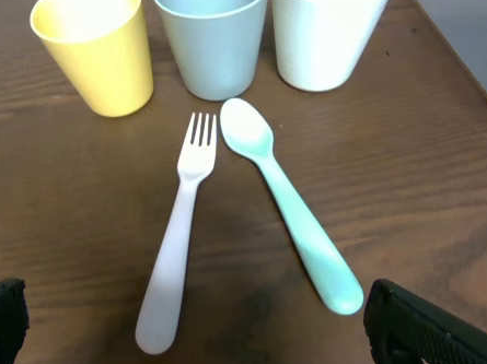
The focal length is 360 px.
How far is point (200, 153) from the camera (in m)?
0.256
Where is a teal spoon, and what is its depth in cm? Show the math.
Location: (247, 133)
Edge pixels: (227, 101), (355, 311)
Apparent size = √((355 − 227)² + (311 − 101)²) = 246 px
Physical size ≈ 16.5 cm
Distance from the camera = focal length × physical size ÷ apparent size = 360 × 16.5 ÷ 246 = 24.1 cm
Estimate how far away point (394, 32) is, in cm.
30.0
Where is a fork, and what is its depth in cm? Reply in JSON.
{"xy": [158, 320], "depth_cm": 19.5}
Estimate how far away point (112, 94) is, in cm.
26.2
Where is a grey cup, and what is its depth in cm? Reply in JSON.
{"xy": [211, 4], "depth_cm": 27.4}
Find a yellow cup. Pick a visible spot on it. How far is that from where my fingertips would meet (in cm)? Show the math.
Where the fingertips would meet: pixel (187, 299), depth ≈ 9.5 cm
Yellow cup: pixel (87, 18), depth ≈ 26.7 cm
Ahead = object depth − fingertip depth = 26.7 − 9.5 = 17.2 cm
Right of the fingertips ≈ -7.8 cm
Down from the fingertips ≈ -15.1 cm
Straight-line distance = √(ahead² + right² + down²) = √(17.2² + (-7.8)² + (-15.1)²) = 24.2 cm
